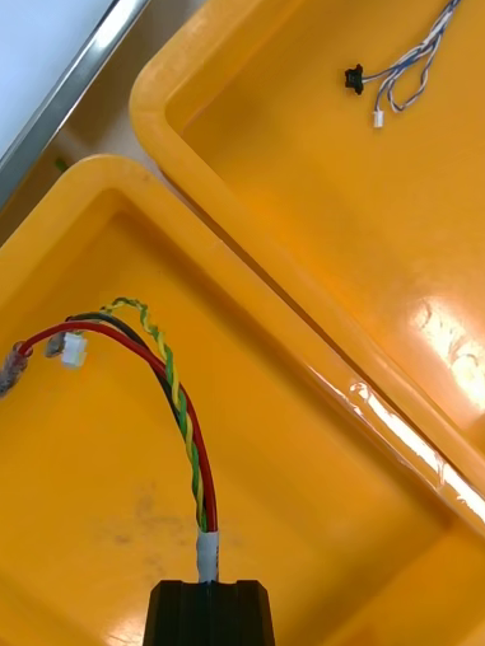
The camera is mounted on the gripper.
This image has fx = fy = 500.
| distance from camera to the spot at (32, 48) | 26.5 centimeters |
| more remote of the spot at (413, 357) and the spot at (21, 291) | The spot at (413, 357) |
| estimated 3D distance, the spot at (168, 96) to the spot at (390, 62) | 14.5 centimeters |
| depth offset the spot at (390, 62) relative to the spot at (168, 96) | 7.5 centimeters |
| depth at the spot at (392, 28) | 29.1 centimeters |
